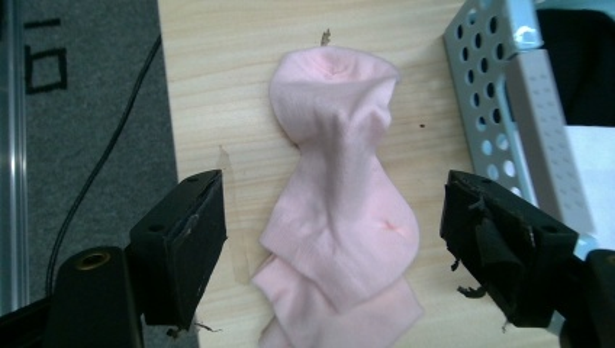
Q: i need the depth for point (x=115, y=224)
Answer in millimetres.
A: 810 millimetres
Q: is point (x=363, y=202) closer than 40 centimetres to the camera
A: yep
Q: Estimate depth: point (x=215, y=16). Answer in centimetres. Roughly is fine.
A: 22 centimetres
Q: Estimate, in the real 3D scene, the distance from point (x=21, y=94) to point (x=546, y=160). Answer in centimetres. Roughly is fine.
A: 115 centimetres
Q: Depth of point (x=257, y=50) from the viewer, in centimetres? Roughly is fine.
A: 22 centimetres
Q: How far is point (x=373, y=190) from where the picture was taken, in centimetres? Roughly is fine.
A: 19 centimetres
